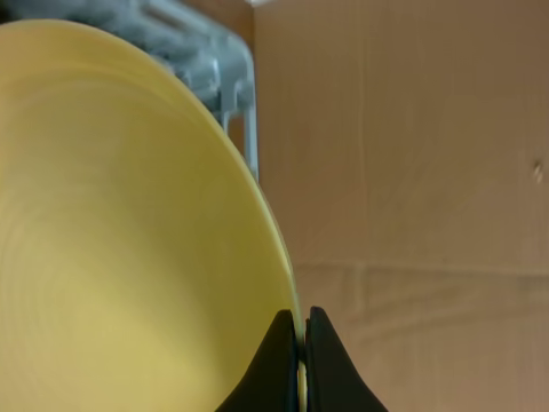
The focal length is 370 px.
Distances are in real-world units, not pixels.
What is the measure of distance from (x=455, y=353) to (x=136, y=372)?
42.1cm

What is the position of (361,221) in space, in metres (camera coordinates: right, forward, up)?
(0.120, 0.500, -0.021)

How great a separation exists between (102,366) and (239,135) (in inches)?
12.30

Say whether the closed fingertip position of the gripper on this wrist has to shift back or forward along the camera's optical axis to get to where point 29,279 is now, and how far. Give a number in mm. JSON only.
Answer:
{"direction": "forward", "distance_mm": 43}

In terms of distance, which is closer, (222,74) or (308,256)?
(222,74)

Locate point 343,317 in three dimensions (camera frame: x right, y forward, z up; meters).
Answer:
(0.099, 0.523, -0.158)

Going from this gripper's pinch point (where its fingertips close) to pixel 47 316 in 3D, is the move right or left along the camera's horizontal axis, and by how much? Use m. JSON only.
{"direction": "left", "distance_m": 0.087}

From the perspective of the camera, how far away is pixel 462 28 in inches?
16.44

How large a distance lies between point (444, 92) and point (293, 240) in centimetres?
29.0

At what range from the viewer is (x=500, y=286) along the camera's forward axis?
0.405 meters

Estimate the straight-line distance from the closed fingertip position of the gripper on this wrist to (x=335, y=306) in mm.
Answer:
456

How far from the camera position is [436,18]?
1.425 feet

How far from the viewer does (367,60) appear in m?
0.488

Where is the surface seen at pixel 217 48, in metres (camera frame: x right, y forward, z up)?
(-0.060, 0.398, 0.168)

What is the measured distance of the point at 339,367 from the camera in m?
0.064

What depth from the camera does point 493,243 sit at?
1.336 ft

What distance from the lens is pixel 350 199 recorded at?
0.510 m

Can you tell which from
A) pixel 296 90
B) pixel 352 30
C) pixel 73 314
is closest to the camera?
pixel 73 314

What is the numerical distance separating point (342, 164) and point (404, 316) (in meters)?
0.218

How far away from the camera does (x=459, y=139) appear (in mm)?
425

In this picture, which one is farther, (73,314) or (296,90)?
(296,90)

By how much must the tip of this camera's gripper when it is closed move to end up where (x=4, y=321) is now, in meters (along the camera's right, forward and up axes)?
(-0.104, 0.045, -0.008)

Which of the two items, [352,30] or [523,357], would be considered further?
[352,30]

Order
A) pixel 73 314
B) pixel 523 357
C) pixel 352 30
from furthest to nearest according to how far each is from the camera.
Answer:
1. pixel 352 30
2. pixel 523 357
3. pixel 73 314

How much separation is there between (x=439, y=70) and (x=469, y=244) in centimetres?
21.0

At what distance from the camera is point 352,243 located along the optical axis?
51.0cm

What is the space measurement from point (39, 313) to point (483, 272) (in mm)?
429
